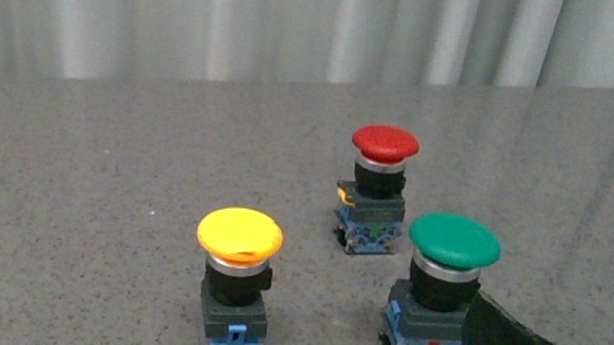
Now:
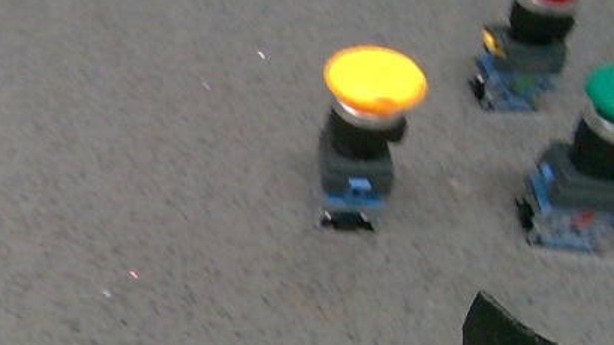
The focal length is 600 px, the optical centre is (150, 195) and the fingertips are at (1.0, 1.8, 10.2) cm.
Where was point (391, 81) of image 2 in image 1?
[252, 236]
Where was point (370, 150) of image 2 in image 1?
[244, 298]
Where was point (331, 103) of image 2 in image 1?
[206, 256]
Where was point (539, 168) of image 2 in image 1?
[391, 305]
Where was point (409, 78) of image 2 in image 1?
[267, 232]
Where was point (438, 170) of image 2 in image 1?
[311, 311]
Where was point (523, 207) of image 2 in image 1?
[384, 340]
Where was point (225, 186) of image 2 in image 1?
[119, 338]
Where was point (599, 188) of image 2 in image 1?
[437, 319]
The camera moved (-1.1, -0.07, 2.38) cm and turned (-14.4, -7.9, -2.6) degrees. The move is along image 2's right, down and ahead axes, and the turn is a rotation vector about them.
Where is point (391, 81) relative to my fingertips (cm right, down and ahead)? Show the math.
Match in image 1: (252, 236)
Lens distortion: small
Without the rotation = (252, 236) rotated by (14.4, 7.9, 2.6) degrees = (344, 89)
Disparity in x = 344 - 391 = -47 px
Pixels from centre = 344 - 150 = 194 px
Depth = (focal length · move right - pixels from centre · move ahead) / disparity = (600 · (-1.1) - 194 · 2.38) / (-47) = (-660 - 461.72) / (-47) = -1121.72 / (-47) = 23.9 cm
Right of the camera = (x - centre x) · depth / focal length = (391 - 150) · 23.9 / 600 = 9.6 cm
Down from the camera = (y - centre y) · depth / focal length = (81 - 195) · 23.9 / 600 = -4.5 cm
From the fingertips = (right, down, depth) - fingertips = (9.6, -4.5, 23.9) - (1.0, 1.8, 10.2) = (8.6, -6.3, 13.7) cm
Between the fingers? no
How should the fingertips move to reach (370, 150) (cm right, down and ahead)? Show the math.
Match in image 1: (244, 298)
Lens distortion: small
Without the rotation = (244, 298) rotated by (14.4, 7.9, 2.6) degrees = (328, 153)
Disparity in x = 328 - 370 = -42 px
Pixels from centre = 328 - 150 = 178 px
Depth = (focal length · move right - pixels from centre · move ahead) / disparity = (600 · (-1.1) - 178 · 2.38) / (-42) = (-660 - 423.64) / (-42) = -1083.64 / (-42) = 25.8 cm
Right of the camera = (x - centre x) · depth / focal length = (370 - 150) · 25.8 / 600 = 9.5 cm
Down from the camera = (y - centre y) · depth / focal length = (150 - 195) · 25.8 / 600 = -1.9 cm
From the fingertips = (right, down, depth) - fingertips = (9.5, -1.9, 25.8) - (1.0, 1.8, 10.2) = (8.5, -3.7, 15.6) cm
Between the fingers? no
